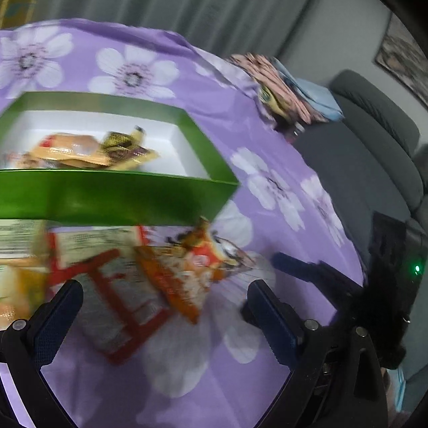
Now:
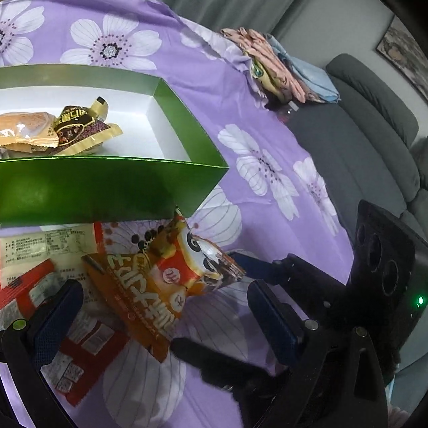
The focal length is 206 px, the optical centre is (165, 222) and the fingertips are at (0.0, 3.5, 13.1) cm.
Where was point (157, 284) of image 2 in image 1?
[190, 265]
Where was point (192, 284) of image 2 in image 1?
[217, 267]
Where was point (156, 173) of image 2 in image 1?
[184, 188]
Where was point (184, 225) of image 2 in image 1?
[208, 226]
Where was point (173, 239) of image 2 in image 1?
[201, 235]
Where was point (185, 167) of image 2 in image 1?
[206, 183]
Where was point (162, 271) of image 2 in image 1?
[194, 256]
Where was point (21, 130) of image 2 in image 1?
[76, 149]
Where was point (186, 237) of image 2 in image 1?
[211, 233]
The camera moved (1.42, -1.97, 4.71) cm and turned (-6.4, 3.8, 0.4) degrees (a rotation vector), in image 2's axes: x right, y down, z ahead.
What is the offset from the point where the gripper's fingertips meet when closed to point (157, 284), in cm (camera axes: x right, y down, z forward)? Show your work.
In image 1: (190, 265)
Lens distortion: small
With the camera's turn undone = (190, 265) rotated by (6.4, -3.8, -0.4) degrees = (176, 241)
Disparity in y = 241 - 284 = -43 px
Pixels from centre = 241 - 222 = 19 px
Depth = (focal length * move down - pixels from centre * move ahead) / disparity = (206 * (-1.97) - 19 * 4.71) / (-43) = (-405.82 - 89.49) / (-43) = -495.31 / (-43) = 11.5 cm
Right of the camera = (x - centre x) * depth / focal length = (157 - 165) * 11.5 / 206 = -0.4 cm
Down from the camera = (y - centre y) * depth / focal length = (284 - 222) * 11.5 / 206 = 3.5 cm
Offset = (right, down, depth) - fingertips = (-0.4, 3.5, 11.5) - (0.0, 3.5, 13.1) = (-0.4, 0.0, -1.6) cm
Would the fingertips close on that exact spot? yes
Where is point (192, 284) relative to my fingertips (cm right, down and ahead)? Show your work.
In image 1: (217, 267)
Lens distortion: small
With the camera's turn undone = (217, 267) rotated by (6.4, -3.8, -0.4) degrees = (202, 243)
Disparity in y = 243 - 284 = -41 px
Pixels from centre = 243 - 222 = 21 px
Depth = (focal length * move down - pixels from centre * move ahead) / disparity = (206 * (-1.97) - 21 * 4.71) / (-41) = (-405.82 - 98.91) / (-41) = -504.73 / (-41) = 12.3 cm
Right of the camera ~ 1.7 cm
Down from the camera ~ 3.9 cm
Offset = (right, down, depth) - fingertips = (1.7, 3.9, 12.3) - (0.0, 3.5, 13.1) = (1.7, 0.4, -0.8) cm
Would the fingertips close on that exact spot? yes
